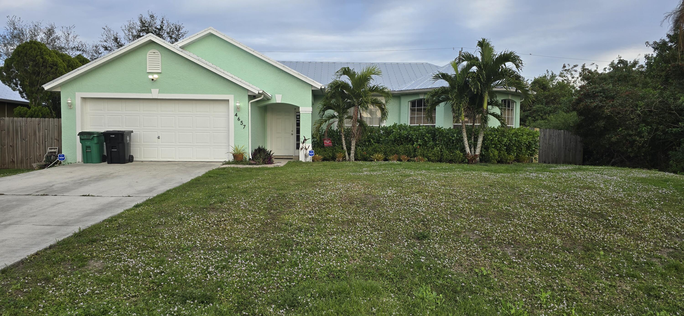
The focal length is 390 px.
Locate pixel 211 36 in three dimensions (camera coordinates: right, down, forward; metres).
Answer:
(-5.10, -4.76, 15.09)

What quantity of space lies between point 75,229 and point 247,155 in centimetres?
802

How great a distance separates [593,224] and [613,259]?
132 centimetres

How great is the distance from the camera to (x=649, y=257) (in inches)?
177

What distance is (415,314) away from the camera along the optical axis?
3.22 m

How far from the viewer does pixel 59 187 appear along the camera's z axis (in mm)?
8117

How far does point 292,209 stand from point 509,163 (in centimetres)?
1105

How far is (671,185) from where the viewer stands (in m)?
8.23

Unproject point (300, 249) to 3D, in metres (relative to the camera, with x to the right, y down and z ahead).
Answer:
(-0.49, 1.08, 4.55)

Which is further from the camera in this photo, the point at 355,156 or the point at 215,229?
the point at 355,156

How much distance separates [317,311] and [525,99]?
12980 mm

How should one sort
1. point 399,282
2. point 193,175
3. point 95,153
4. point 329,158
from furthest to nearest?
point 329,158, point 95,153, point 193,175, point 399,282

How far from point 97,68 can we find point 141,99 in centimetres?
162

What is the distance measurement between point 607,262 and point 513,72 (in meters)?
10.1

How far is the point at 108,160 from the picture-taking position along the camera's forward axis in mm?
12172

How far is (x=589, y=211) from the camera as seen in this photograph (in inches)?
241

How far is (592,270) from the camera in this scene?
4.11 metres

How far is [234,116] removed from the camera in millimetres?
12914

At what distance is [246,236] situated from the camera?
4.95m

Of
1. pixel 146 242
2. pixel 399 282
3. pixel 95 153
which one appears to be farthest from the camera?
pixel 95 153

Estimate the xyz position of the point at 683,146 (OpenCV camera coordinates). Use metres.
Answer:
(12.13, -0.42, 13.75)

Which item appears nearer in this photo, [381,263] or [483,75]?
[381,263]

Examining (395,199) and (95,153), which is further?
(95,153)
